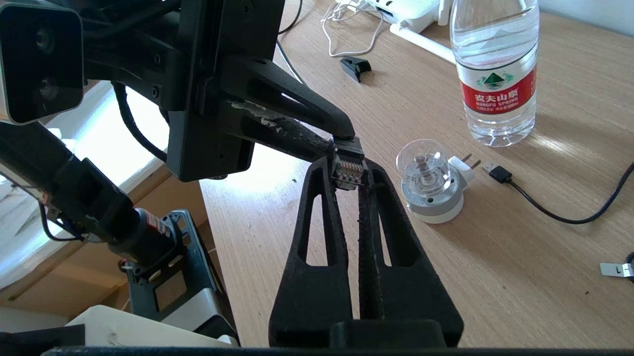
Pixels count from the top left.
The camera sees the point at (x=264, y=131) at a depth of 16 cm.
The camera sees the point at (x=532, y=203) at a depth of 31 cm.
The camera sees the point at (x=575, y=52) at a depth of 37 cm.
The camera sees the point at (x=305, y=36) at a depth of 67 cm.
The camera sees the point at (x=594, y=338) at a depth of 24 cm.
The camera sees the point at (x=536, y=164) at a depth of 32 cm.
